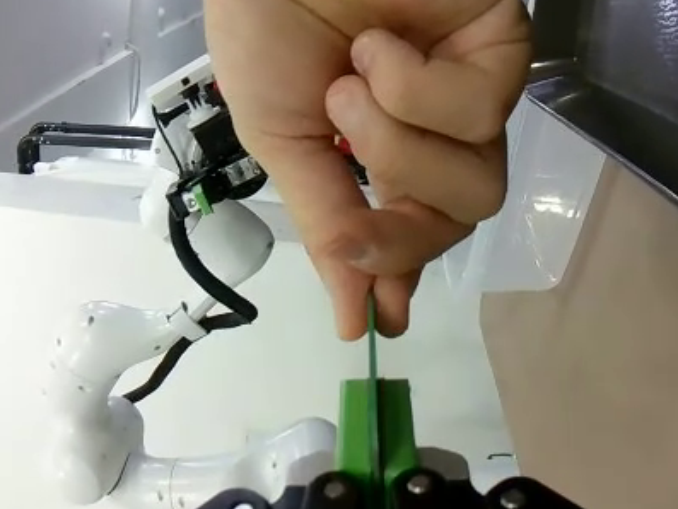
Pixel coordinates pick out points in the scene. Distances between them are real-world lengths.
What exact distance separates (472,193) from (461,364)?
6.170 feet

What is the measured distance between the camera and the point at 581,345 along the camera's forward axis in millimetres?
503

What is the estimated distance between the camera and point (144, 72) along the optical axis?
14.022ft

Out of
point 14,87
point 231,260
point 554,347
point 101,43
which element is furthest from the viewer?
point 101,43

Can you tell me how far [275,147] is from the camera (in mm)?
193

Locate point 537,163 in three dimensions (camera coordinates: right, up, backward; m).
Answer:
(0.156, 0.072, -0.466)

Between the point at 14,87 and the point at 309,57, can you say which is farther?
the point at 14,87

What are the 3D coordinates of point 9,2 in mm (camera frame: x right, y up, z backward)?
(-1450, 1085, -2262)

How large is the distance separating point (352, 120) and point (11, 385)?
2.46 meters

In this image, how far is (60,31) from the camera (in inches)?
111.61

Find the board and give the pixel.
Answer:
(371, 330)

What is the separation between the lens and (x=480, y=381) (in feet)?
6.60

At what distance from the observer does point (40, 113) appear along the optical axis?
9.142 ft

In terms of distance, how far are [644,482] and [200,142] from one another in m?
0.51

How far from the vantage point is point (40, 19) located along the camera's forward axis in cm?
258.1

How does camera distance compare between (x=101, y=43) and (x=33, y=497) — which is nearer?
(x=33, y=497)

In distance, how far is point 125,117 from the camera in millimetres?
4007

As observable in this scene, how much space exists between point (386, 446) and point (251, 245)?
0.64 metres
